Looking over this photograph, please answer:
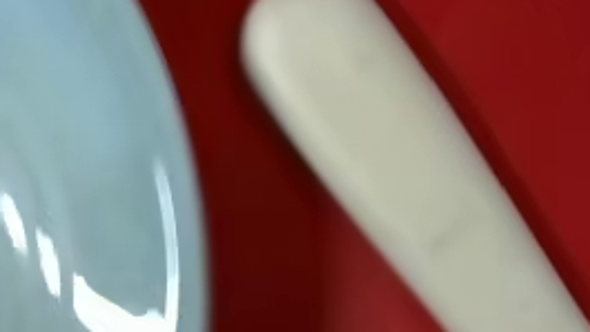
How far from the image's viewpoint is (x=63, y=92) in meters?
0.13

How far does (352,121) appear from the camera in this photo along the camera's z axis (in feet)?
0.36

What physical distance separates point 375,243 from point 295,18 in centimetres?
3.6

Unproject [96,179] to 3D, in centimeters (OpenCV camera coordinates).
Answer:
(-3.5, 0.2, 12.6)

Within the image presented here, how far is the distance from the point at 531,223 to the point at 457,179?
0.47 inches

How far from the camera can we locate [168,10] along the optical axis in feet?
0.43

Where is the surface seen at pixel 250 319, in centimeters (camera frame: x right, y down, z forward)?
(-0.8, 2.5, 11.8)

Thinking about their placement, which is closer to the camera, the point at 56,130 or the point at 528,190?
the point at 528,190

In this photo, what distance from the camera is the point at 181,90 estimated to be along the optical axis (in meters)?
0.13

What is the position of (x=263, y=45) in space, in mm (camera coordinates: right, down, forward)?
(-5, -18, 114)

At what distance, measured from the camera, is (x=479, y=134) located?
109 millimetres

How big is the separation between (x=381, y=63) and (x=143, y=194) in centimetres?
4.3

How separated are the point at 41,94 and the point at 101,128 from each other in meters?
0.02

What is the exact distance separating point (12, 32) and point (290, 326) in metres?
0.08

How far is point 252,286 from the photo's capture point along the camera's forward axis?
0.12m

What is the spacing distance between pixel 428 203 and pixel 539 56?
0.03 meters

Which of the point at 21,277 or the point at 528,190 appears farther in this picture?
the point at 21,277

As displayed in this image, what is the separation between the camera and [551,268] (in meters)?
0.10

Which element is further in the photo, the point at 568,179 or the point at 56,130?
the point at 56,130

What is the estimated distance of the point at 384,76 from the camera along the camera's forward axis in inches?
4.28

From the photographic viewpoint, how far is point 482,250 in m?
0.10
